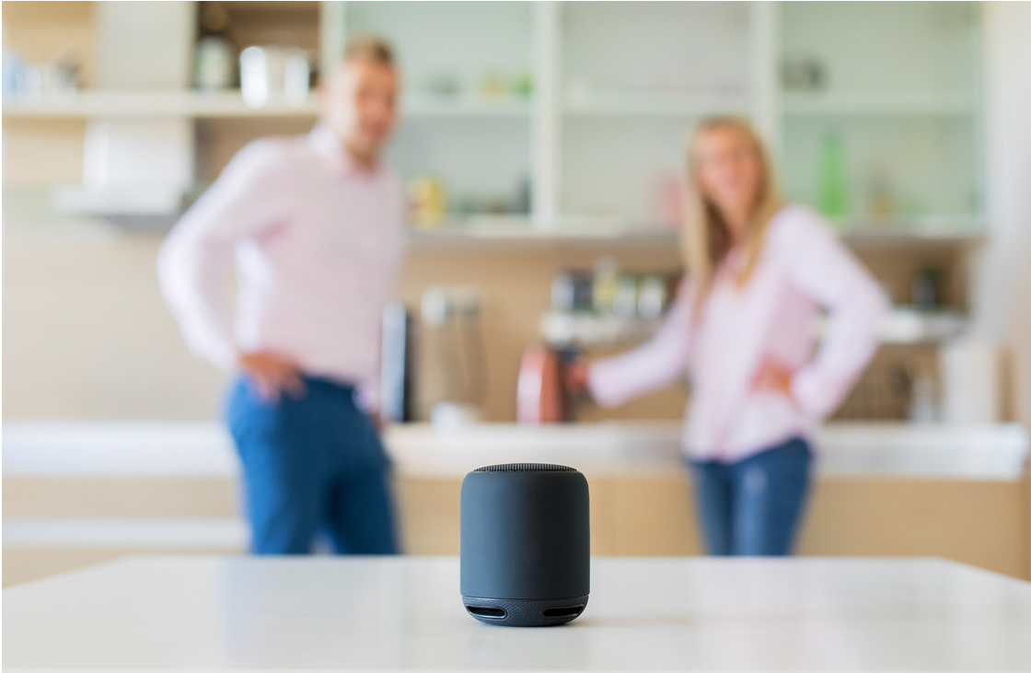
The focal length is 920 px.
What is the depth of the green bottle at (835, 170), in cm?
269.7
